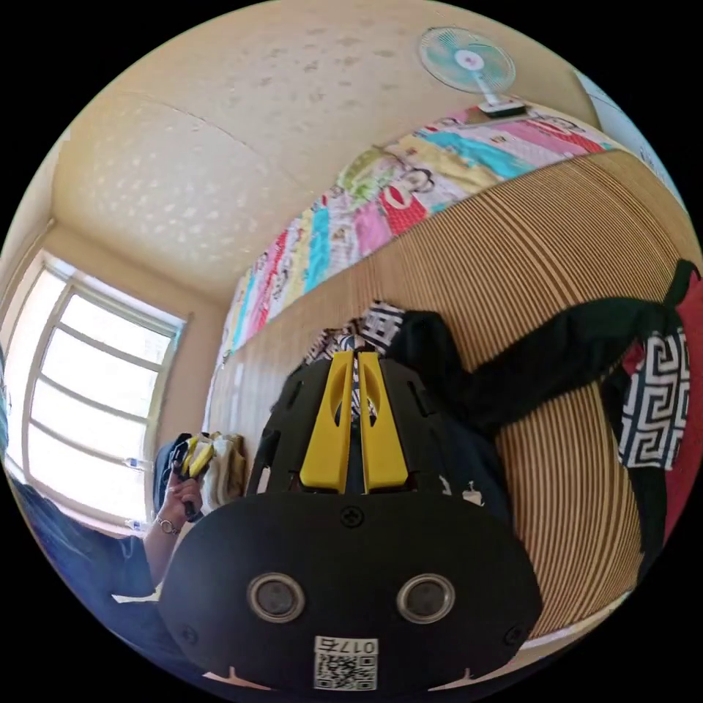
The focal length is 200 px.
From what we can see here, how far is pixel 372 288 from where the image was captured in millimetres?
433

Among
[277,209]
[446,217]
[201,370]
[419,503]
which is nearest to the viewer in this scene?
[419,503]

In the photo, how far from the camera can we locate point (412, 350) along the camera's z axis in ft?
0.919

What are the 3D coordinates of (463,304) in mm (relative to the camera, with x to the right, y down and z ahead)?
(175, -86, 284)

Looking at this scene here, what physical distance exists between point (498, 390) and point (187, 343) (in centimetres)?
197.1

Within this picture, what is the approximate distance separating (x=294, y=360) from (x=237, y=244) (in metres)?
1.241

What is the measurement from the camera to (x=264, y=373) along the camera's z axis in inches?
24.96

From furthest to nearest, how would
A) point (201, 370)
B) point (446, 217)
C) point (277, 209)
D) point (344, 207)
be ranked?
point (201, 370)
point (277, 209)
point (344, 207)
point (446, 217)

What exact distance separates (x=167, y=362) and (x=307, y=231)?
5.152ft

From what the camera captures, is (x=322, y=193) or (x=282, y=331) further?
(x=322, y=193)

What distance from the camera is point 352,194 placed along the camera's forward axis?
26.60 inches

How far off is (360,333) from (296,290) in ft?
1.332

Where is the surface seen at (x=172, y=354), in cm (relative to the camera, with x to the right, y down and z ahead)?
(-147.2, -4.5, 130.6)

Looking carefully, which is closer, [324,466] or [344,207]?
[324,466]

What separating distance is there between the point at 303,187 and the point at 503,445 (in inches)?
53.23

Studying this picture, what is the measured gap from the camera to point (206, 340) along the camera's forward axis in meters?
1.523

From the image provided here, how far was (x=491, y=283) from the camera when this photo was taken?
260mm

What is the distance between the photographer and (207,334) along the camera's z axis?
5.062 ft

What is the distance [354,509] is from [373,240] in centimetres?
58.7

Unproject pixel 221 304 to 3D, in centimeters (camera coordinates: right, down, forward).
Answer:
(-123.8, -52.6, 168.8)

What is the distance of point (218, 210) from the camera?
936 millimetres

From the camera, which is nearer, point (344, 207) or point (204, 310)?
point (344, 207)

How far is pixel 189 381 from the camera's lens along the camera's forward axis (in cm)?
133.3
